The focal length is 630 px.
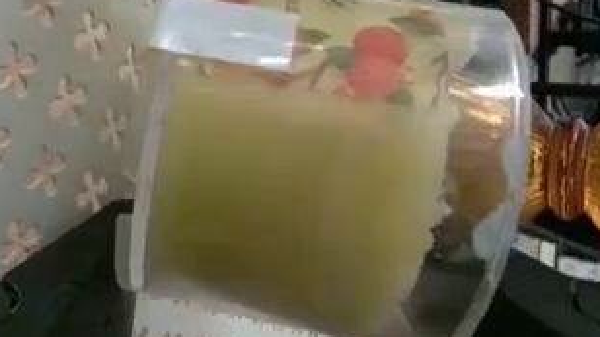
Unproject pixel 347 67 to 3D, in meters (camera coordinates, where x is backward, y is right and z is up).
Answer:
(-0.064, 0.004, 0.010)

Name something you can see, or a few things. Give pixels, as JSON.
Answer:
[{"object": "yellow glass holder", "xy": [316, 209]}]

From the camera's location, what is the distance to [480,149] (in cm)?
6.5

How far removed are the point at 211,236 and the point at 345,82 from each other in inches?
0.82

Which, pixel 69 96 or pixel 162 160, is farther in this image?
pixel 69 96

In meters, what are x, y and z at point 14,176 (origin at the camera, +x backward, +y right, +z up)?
(-0.080, -0.038, -0.001)

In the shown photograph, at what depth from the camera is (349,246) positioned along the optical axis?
64 mm

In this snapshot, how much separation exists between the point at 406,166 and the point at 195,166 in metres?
0.021

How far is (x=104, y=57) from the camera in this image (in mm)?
93

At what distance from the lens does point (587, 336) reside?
0.219ft

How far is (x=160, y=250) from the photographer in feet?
0.221

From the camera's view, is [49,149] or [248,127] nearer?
[248,127]

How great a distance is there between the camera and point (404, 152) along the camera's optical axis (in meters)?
0.063

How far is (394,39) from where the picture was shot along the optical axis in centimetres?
6.6

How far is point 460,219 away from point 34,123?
55 mm

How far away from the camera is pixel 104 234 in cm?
8.6
